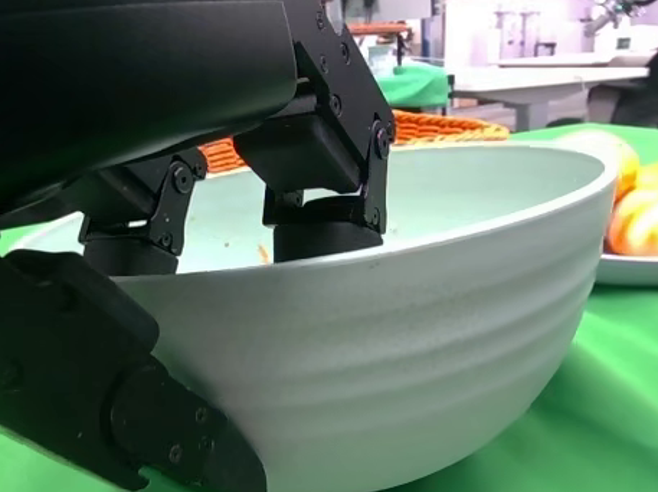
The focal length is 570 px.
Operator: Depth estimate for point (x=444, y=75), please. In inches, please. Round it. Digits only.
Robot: 44
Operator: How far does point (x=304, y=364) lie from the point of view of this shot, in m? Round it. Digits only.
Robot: 0.13
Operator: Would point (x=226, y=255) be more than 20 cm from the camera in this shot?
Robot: Yes
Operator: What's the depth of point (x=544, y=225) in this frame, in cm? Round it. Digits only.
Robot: 14
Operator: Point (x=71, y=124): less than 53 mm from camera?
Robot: No
